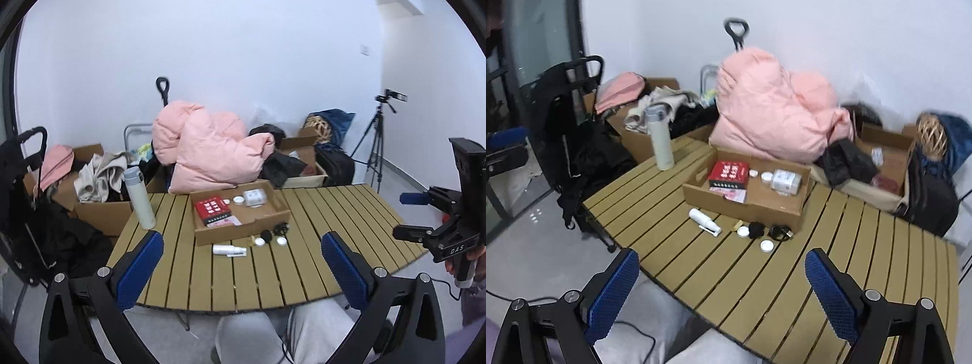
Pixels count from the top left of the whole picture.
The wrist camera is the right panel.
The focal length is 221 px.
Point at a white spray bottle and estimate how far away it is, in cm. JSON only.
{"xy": [704, 221], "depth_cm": 53.6}
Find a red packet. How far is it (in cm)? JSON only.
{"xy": [728, 173], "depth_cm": 65.9}
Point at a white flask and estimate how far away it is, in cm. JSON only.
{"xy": [661, 138], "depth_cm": 68.1}
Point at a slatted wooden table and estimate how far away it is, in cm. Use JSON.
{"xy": [852, 260], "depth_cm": 44.0}
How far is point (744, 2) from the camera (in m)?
0.886
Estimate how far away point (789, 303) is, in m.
0.380
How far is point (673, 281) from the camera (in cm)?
43.2
